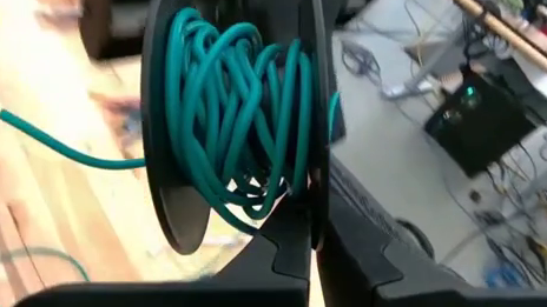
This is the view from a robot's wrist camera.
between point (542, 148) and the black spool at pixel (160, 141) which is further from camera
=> point (542, 148)
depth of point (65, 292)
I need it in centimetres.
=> 3.5
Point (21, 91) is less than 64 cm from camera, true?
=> yes
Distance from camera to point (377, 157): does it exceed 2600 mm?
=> no
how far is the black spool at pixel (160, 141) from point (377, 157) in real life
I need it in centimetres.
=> 200.6
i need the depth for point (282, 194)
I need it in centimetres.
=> 10.1
